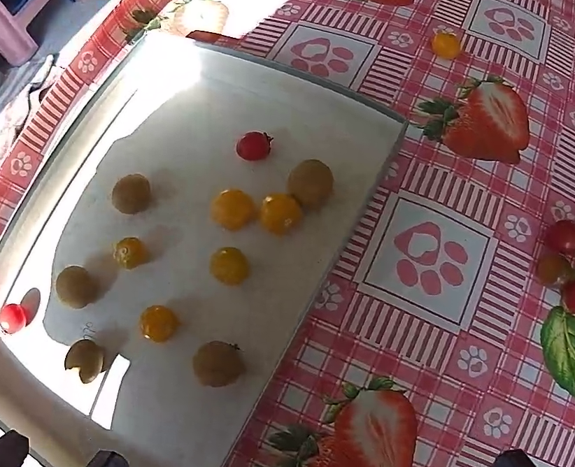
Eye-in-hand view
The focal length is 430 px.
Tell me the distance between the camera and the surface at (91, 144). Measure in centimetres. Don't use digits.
thirty centimetres
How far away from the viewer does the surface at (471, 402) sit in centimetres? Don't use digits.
twenty-two centimetres
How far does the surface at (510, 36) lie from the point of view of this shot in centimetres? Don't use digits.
thirty-one centimetres
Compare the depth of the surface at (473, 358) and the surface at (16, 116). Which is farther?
the surface at (16, 116)
